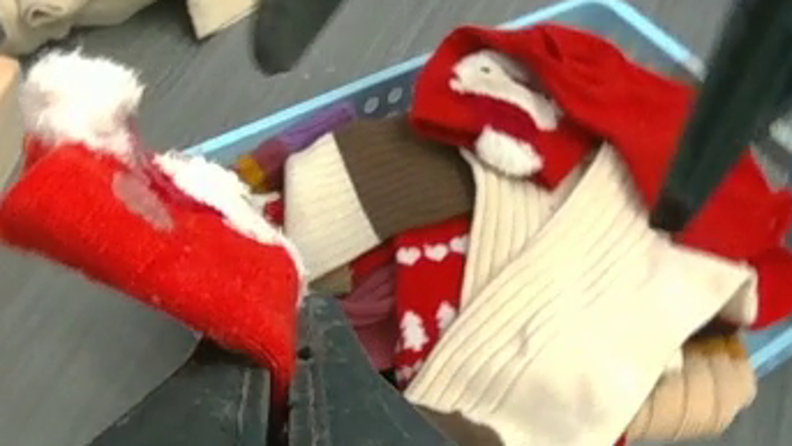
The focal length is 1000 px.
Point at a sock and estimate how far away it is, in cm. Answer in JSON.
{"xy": [148, 218], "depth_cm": 11.2}
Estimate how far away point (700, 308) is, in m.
0.361
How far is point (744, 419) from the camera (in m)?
0.470
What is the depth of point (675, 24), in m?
0.675
